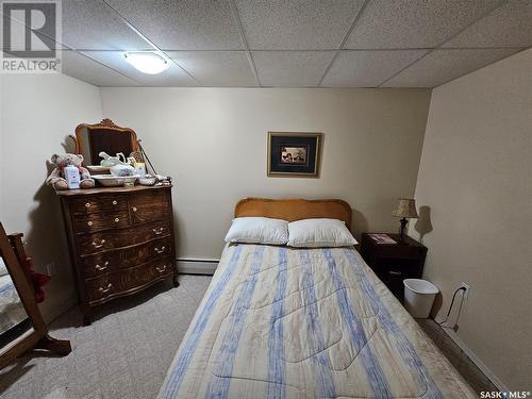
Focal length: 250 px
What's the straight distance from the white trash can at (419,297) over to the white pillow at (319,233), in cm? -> About 100 centimeters.
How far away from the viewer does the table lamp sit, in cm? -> About 234 centimeters.
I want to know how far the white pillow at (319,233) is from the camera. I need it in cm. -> About 231 centimeters.
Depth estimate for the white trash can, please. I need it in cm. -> About 217 centimeters.
